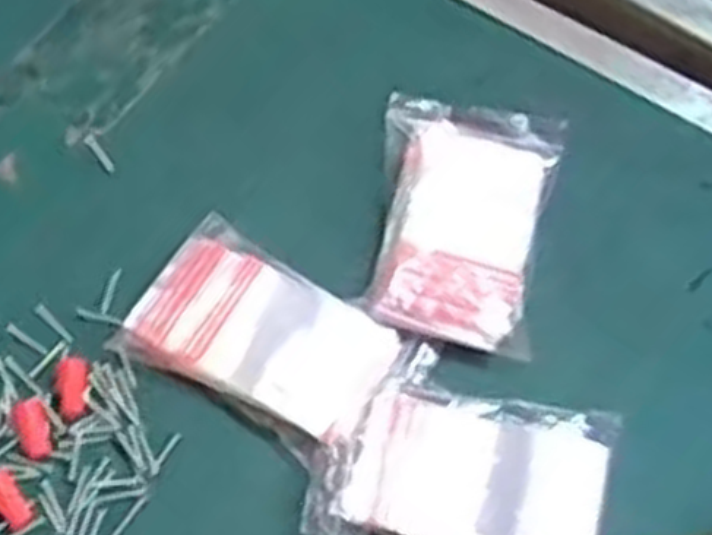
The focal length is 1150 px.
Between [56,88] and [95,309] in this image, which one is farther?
[56,88]

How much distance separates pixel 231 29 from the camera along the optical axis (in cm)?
54.7

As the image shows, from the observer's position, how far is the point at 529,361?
459mm

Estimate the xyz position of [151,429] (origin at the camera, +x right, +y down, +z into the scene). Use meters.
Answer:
(-0.081, 0.064, 0.449)

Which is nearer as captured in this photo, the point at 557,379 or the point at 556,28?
the point at 557,379

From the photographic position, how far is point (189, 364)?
450mm

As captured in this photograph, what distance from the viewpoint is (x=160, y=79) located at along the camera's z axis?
534mm

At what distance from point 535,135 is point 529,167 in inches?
0.58

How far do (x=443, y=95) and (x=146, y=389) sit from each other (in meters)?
0.197

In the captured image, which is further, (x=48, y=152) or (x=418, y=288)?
(x=48, y=152)

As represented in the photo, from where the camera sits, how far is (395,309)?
0.457 meters

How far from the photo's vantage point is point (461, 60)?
1.790 ft

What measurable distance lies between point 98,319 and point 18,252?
0.164 feet

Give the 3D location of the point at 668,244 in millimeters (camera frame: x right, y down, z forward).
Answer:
(134, -10, 495)

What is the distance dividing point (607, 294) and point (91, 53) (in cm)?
26.2

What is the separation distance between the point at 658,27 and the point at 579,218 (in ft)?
0.352

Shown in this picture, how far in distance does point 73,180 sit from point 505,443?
222 millimetres

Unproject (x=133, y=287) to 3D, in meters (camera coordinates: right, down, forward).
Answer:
(-0.094, 0.008, 0.482)

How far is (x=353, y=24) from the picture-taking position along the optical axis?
0.549m

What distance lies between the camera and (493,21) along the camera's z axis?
54.7cm

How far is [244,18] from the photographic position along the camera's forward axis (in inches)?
21.63
